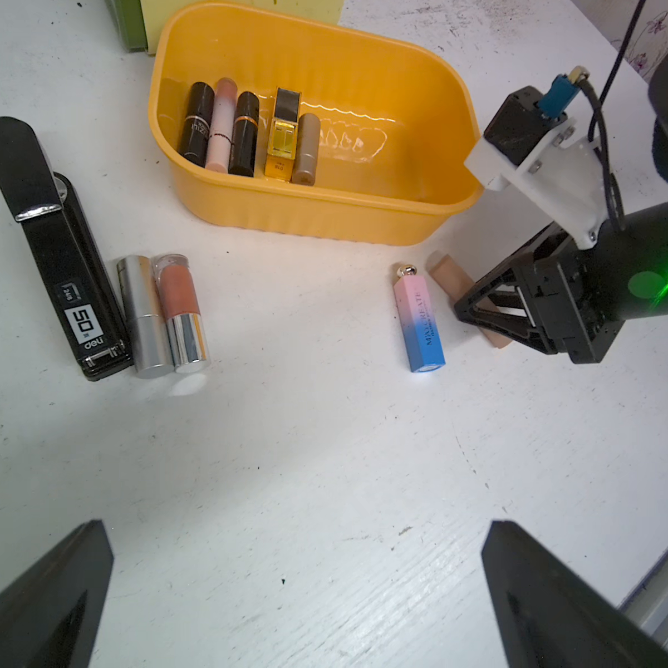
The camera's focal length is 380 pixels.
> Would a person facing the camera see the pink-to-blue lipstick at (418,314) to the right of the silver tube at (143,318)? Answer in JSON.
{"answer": "no"}
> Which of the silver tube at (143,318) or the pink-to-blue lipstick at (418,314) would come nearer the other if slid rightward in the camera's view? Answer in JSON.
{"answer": "the silver tube"}
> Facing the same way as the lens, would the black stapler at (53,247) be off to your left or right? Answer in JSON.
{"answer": "left"}
